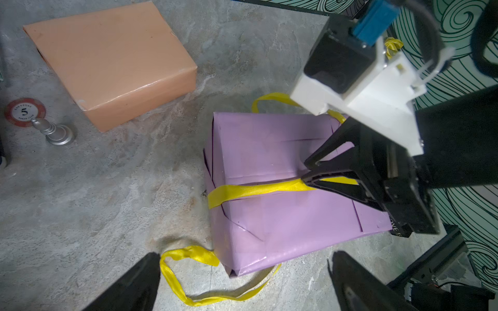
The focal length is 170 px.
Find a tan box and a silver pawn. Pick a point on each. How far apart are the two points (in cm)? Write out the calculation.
Tan box: pixel (122, 63), depth ≈ 24.4 cm
Silver pawn: pixel (59, 134), depth ≈ 23.2 cm
Offset across the image ≈ 12.1 cm
Depth offset = 24.4 - 23.2 = 1.2 cm
Straight-line distance = √(offset across the image² + depth offset²) = √(12.1² + 1.2²) = 12.2 cm
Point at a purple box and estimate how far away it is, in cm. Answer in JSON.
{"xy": [268, 228], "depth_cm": 18.7}
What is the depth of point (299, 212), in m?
0.202
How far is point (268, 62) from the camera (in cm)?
41.9
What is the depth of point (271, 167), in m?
0.206
